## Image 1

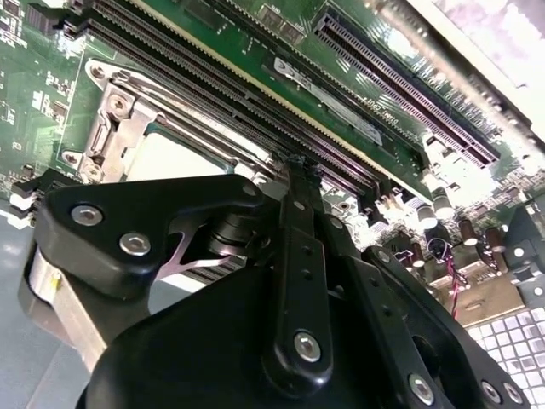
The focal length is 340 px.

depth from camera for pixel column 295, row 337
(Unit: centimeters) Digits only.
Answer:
6.3
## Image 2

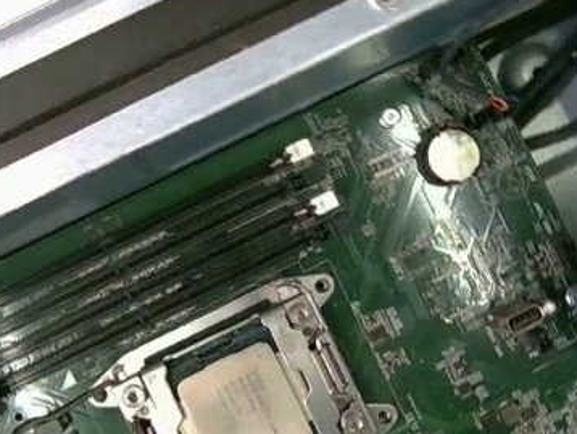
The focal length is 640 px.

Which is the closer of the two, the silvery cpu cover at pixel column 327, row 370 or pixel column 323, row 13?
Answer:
pixel column 323, row 13
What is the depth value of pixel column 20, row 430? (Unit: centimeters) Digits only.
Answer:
23.1
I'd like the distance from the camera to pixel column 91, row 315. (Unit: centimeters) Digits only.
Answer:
23.5
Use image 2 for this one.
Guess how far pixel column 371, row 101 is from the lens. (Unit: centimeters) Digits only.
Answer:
25.2
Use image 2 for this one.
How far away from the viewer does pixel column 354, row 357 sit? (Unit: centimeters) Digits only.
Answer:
24.9
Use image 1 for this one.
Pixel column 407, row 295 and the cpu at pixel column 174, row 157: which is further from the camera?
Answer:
cpu at pixel column 174, row 157
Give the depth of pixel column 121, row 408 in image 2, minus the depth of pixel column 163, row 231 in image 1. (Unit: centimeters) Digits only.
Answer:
15.3
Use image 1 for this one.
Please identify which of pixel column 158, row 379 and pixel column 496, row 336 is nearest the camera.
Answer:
pixel column 158, row 379
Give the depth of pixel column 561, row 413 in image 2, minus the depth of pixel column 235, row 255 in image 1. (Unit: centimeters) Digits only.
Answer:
14.4
